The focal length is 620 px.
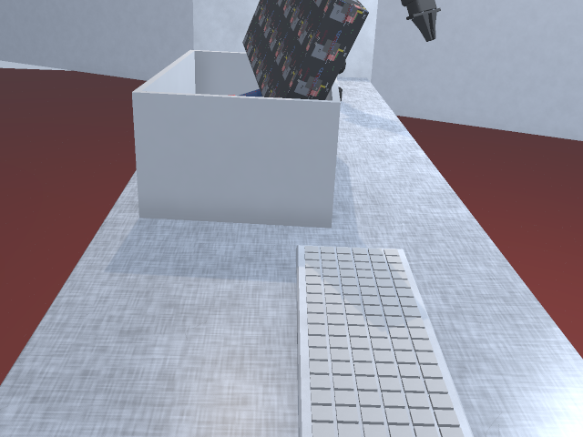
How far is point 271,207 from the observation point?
825 millimetres

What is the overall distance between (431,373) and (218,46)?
150.6 cm

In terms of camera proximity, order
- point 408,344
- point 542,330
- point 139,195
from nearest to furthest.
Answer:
1. point 408,344
2. point 542,330
3. point 139,195

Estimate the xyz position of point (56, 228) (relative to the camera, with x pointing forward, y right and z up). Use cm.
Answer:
(243.1, -92.0, -3.8)

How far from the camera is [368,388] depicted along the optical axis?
19.66 inches

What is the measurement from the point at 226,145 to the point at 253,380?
1.166 feet

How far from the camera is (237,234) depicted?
2.631 ft

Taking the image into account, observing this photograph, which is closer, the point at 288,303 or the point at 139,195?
the point at 288,303

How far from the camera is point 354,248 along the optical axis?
73.7cm

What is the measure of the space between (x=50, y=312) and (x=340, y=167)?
590 mm

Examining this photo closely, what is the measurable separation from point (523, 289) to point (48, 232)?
207.4 cm

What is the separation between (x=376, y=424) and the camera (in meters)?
0.464

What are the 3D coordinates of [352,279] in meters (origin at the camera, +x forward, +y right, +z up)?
(0.666, 0.066, -0.066)

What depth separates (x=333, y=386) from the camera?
50.2 cm

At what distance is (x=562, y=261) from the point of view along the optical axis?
2.342 metres

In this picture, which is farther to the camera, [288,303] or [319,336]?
[288,303]

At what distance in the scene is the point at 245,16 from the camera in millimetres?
1810
